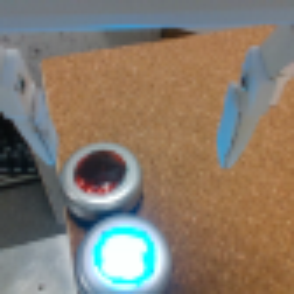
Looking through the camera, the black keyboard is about 67 inches away.
